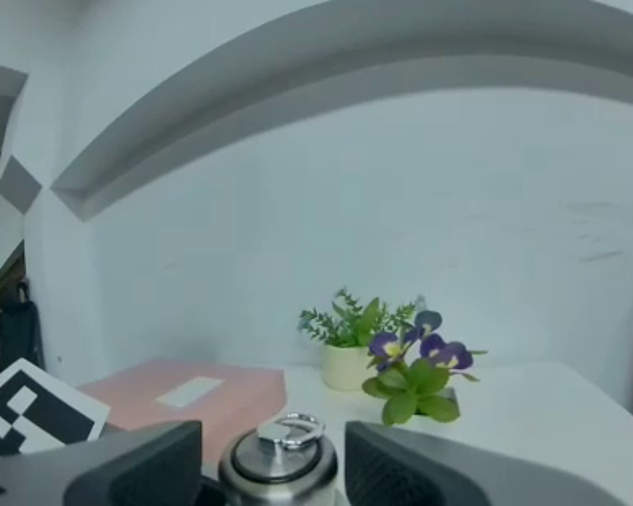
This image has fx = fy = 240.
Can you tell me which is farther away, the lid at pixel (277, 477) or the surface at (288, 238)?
the surface at (288, 238)
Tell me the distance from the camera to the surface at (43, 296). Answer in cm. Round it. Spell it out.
sixty-two centimetres
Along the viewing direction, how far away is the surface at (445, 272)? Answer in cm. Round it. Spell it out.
forty-seven centimetres
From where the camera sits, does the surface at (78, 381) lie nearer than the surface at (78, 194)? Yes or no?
yes
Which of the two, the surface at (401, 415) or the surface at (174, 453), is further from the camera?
the surface at (401, 415)
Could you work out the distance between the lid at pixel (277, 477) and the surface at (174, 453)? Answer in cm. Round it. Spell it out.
four centimetres
